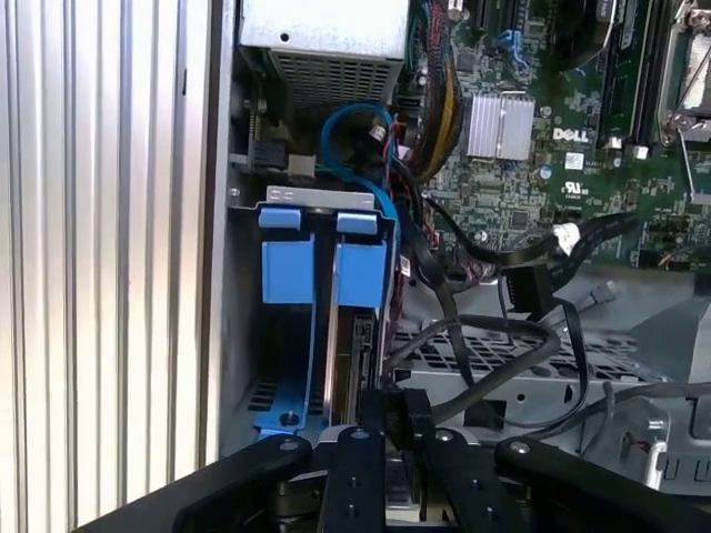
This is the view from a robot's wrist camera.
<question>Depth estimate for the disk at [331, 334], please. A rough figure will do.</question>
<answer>194 millimeters</answer>
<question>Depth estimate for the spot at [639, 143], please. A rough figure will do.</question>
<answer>299 millimeters</answer>
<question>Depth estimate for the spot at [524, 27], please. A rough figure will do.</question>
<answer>300 millimeters</answer>
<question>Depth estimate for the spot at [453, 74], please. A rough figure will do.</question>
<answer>229 millimeters</answer>
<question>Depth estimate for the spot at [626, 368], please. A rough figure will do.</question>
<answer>281 millimeters</answer>
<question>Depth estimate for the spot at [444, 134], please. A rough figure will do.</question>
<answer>236 millimeters</answer>
